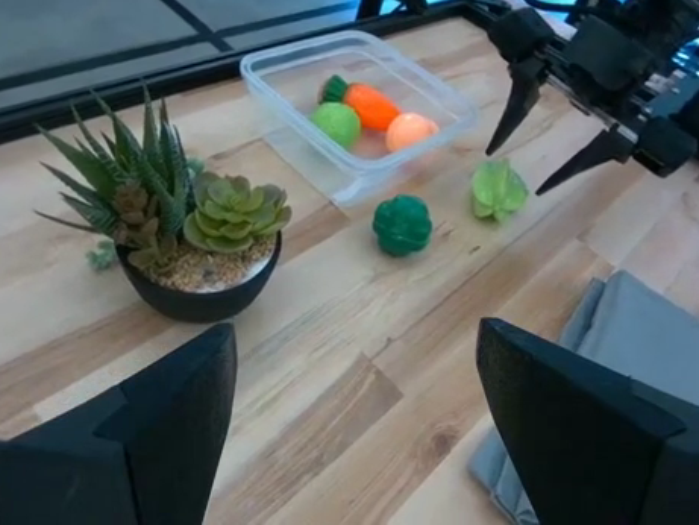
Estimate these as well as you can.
Input: How far must I push the gripper forward so the fingertips line up with the potted plant at (x=176, y=220)?
1: 66.7 cm
2: 33.9 cm
3: 8.8 cm
4: 17.3 cm
Output: 4: 17.3 cm
Input: How far ahead of the fingertips, along the gripper's axis, is the tub at (x=349, y=108)?
1: 12.1 cm
2: 21.5 cm
3: 6.8 cm
4: 38.1 cm
Output: 4: 38.1 cm
Input: Must the jaws be moved left so they line up with the potted plant at (x=176, y=220)?
1: Yes
2: No
Output: 1: Yes
